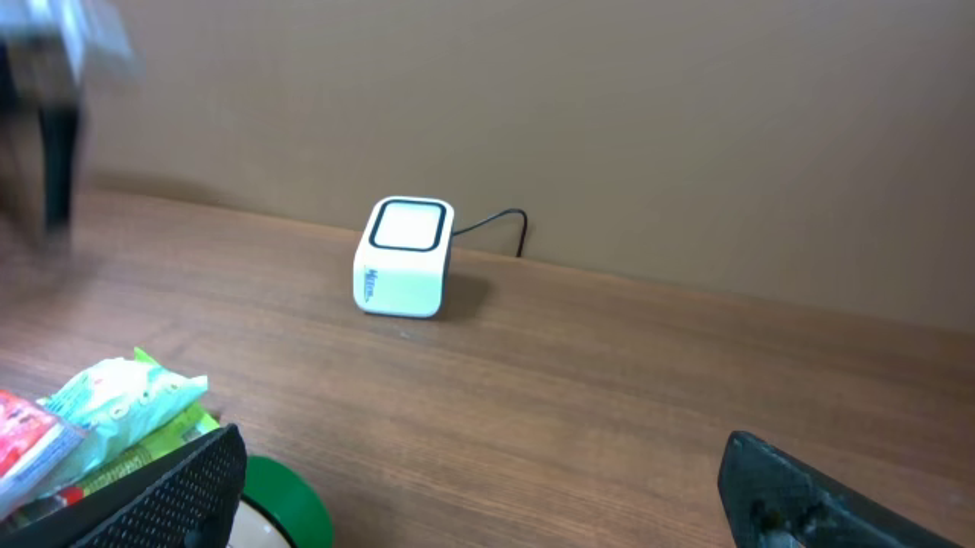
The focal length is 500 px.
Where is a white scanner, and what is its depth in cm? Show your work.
Position in the image: (401, 264)
Edge pixels: (356, 251), (449, 261)
Size in pixels = sqrt((449 - 356)**2 + (261 - 251)**2) = 94 px
Actual size ~ 9.2 cm
Distance from the camera = focal length * actual size / size in pixels = 500 * 9.2 / 94 = 48.9 cm
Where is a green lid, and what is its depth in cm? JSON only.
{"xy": [282, 497], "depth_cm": 22.8}
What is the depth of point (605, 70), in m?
0.530
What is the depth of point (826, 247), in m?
0.542
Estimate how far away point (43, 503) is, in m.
0.256
